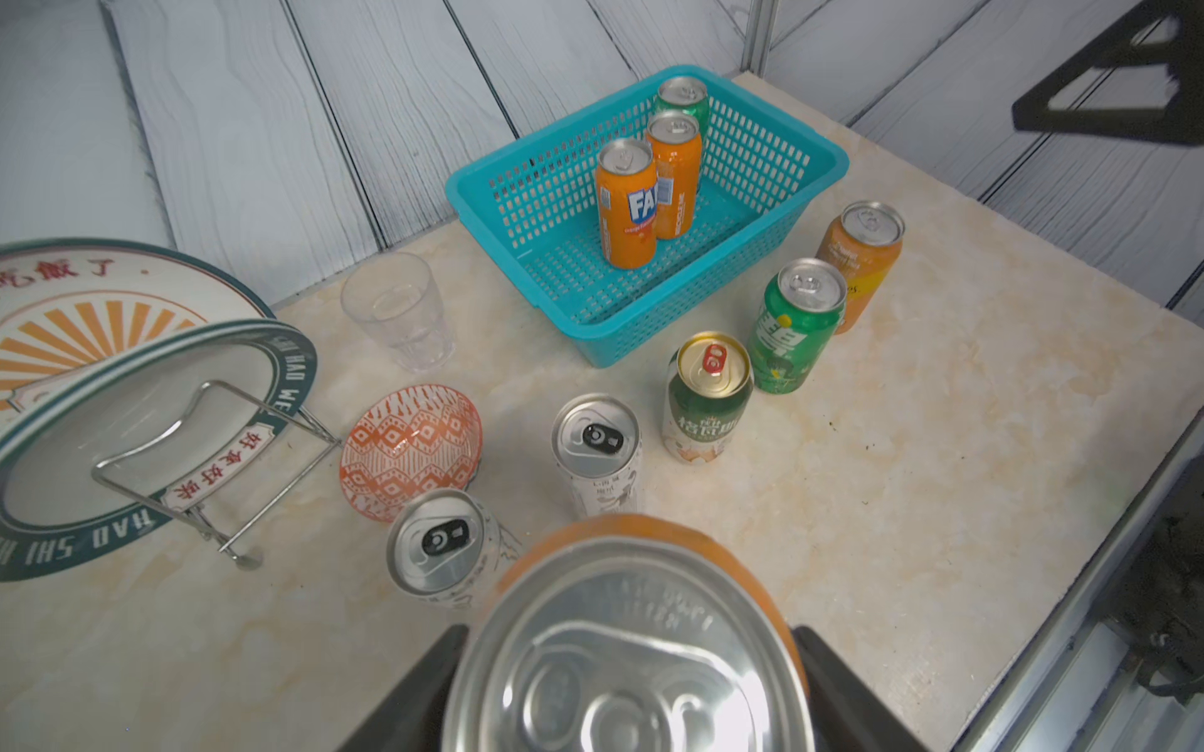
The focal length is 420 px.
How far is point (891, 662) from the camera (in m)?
0.312
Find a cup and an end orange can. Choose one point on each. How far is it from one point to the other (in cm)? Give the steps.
Cup: at (390, 299), depth ~ 41.4 cm
End orange can: at (624, 158), depth ~ 41.1 cm
Difference in the image plane ~ 26.4 cm
Depth difference = 41.4 - 41.1 = 0.3 cm
Straight-line distance = sqrt(difference in the image plane**2 + depth difference**2) = sqrt(26.4**2 + 0.3**2) = 26.4 cm
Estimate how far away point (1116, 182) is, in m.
0.479
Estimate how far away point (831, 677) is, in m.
0.074
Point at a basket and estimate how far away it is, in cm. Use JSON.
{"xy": [524, 199], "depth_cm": 48.0}
